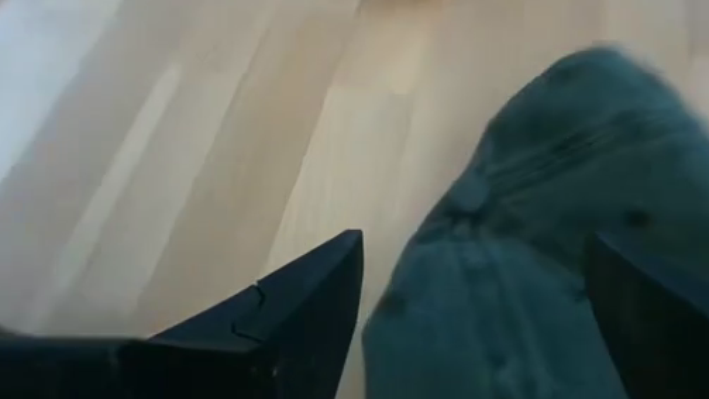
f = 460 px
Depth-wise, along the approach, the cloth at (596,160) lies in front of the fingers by 85 mm.
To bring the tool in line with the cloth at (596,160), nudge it right.
